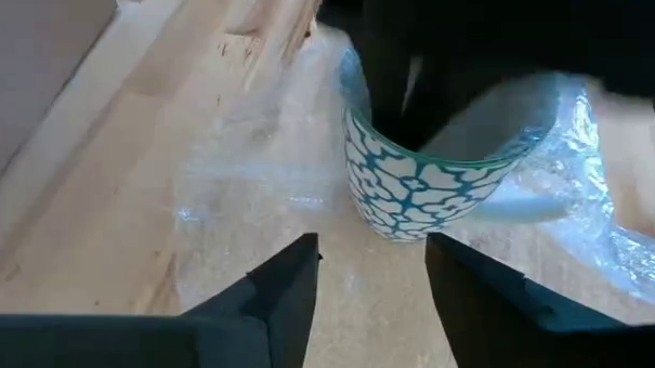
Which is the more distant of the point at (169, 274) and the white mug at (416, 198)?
The point at (169, 274).
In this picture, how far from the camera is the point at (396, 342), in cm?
18.8 cm.
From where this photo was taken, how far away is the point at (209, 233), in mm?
217 mm.
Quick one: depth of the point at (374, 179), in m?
0.149 m.
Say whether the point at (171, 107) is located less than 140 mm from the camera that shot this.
No.
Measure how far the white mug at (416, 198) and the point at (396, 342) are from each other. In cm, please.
9.2 cm.
